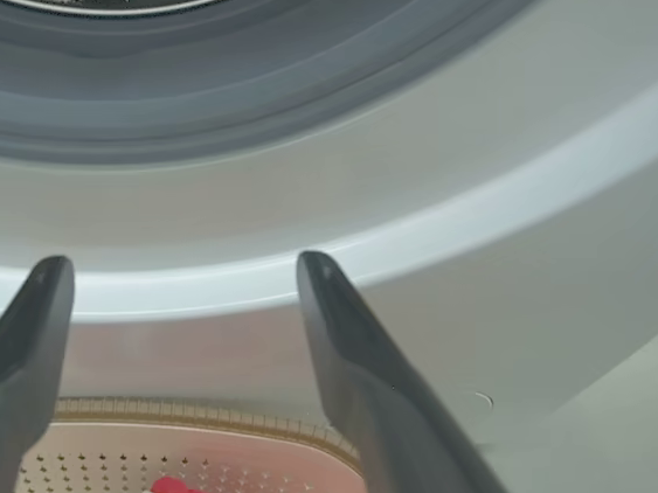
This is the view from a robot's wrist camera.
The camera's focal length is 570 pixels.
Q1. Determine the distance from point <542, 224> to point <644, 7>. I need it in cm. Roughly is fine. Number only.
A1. 7

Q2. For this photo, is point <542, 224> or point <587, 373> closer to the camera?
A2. point <542, 224>

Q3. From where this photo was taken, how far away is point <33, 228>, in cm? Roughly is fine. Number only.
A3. 19

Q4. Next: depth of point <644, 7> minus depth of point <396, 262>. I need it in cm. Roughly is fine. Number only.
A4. -5

